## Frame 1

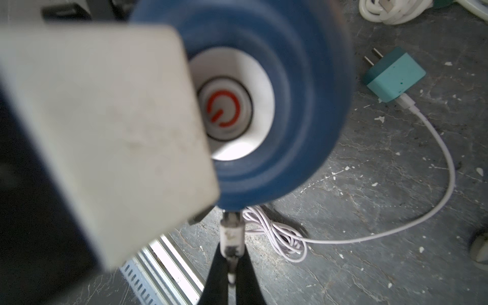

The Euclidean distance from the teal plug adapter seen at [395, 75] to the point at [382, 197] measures 5.5in.
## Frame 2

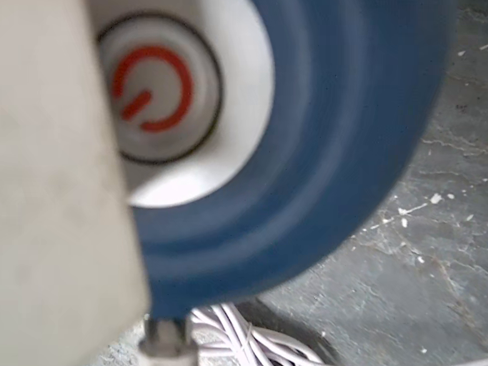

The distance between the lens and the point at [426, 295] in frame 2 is 10.2in.
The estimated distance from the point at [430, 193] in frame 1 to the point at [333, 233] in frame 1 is 4.8in.
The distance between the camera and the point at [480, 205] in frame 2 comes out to 10.0in.
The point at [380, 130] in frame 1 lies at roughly 8.9in from the camera.
